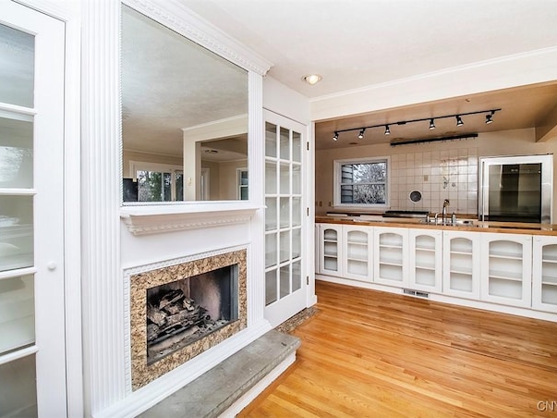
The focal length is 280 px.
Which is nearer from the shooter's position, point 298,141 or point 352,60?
point 352,60

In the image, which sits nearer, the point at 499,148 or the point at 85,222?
the point at 85,222

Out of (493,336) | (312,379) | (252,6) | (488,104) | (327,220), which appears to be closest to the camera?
(252,6)

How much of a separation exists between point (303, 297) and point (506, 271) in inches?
90.4

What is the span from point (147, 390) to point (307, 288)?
202 centimetres

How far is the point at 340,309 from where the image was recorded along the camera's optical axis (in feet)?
10.5

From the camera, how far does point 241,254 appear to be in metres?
2.22

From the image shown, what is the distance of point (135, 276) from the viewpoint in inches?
59.1

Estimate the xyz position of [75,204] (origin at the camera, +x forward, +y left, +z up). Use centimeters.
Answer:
(128, 93, 2)

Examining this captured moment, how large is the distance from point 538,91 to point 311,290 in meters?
3.11

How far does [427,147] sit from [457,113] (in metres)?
1.80

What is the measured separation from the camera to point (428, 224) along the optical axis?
360 centimetres

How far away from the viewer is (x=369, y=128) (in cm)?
444

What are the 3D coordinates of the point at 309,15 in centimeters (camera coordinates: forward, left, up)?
(169, -19, 117)

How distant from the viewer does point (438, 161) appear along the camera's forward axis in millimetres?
5195

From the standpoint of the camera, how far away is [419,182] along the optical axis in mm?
5380

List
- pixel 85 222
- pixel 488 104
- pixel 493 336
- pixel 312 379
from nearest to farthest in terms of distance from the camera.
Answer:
1. pixel 85 222
2. pixel 312 379
3. pixel 493 336
4. pixel 488 104

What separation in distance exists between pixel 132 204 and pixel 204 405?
1140 mm

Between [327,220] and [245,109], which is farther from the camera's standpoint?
[327,220]

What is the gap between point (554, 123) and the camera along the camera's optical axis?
3342 millimetres

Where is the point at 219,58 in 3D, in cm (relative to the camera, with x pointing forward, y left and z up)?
(198, 42, 106)

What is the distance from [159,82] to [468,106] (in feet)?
11.1

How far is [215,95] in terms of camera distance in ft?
6.44
